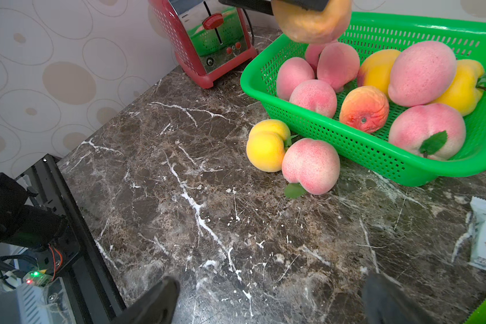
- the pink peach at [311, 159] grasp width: 78 millimetres
